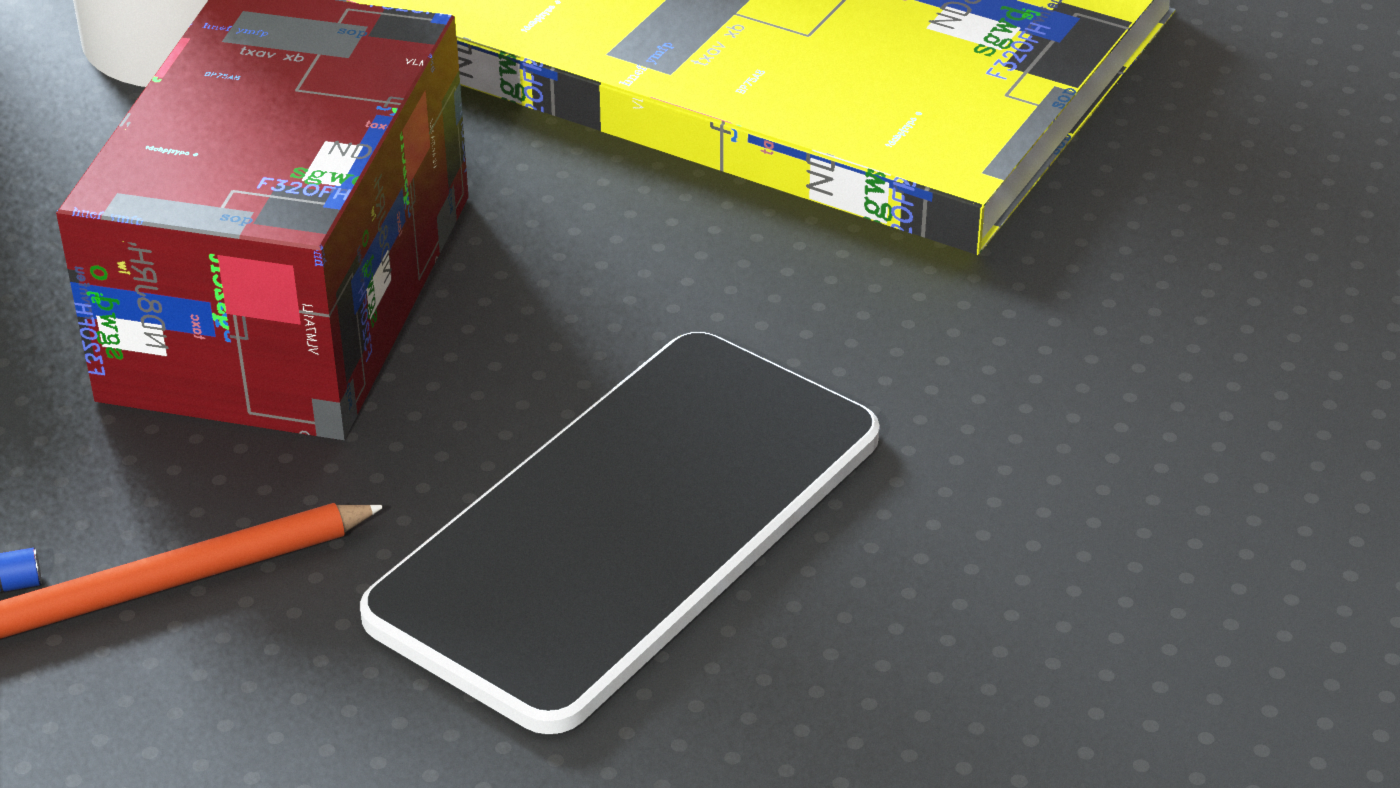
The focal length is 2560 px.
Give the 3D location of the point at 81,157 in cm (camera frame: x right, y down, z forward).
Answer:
(-20.6, -7.9, 85.3)

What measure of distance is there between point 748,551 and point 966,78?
22.8 cm

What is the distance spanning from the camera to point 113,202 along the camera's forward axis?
714 millimetres

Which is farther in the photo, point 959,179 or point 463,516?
point 959,179

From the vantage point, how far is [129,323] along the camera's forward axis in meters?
0.732

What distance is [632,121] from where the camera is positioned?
0.854 meters

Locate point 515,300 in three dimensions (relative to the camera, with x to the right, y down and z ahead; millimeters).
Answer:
(-57, -29, 793)

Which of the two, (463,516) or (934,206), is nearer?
(463,516)

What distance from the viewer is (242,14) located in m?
0.789

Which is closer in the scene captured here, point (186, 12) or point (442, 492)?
point (442, 492)

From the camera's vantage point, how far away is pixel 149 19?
866 millimetres

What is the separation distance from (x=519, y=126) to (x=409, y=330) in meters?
0.113

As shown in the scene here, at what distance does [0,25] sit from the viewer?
36.04 inches

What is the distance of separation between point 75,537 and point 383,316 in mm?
113

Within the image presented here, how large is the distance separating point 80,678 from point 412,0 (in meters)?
0.311

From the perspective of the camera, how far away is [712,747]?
0.653 m

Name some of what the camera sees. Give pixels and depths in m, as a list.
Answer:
- box (269, 213): 0.710 m

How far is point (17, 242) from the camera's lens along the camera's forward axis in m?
0.817
